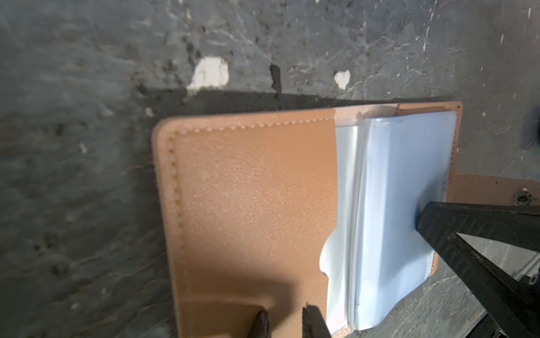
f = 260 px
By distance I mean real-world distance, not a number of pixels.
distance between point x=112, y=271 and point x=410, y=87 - 134 mm
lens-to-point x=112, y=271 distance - 67 mm
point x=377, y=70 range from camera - 107 mm
